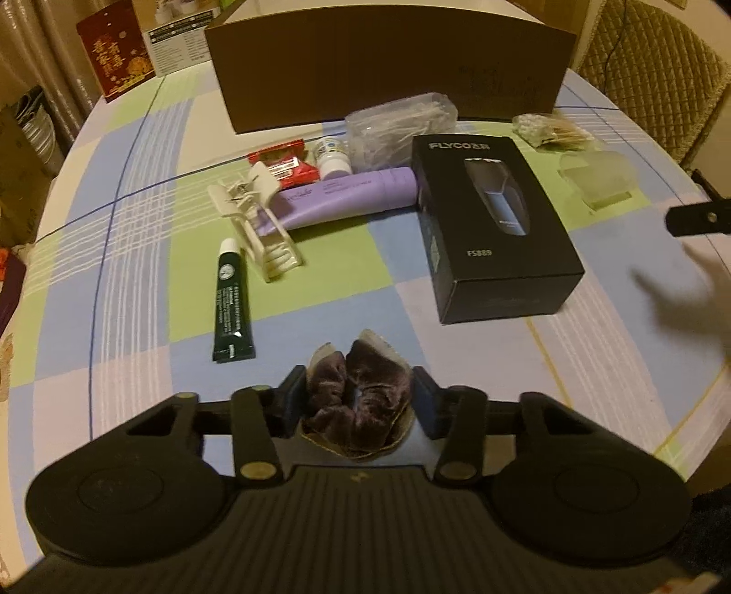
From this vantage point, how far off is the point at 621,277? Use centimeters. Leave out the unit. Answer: 19.6
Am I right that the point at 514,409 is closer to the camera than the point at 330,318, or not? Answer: yep
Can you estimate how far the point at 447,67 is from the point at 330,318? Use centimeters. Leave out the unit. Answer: 25.7
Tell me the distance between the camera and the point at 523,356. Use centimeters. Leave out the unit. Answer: 17.8
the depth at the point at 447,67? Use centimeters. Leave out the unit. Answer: 26.4
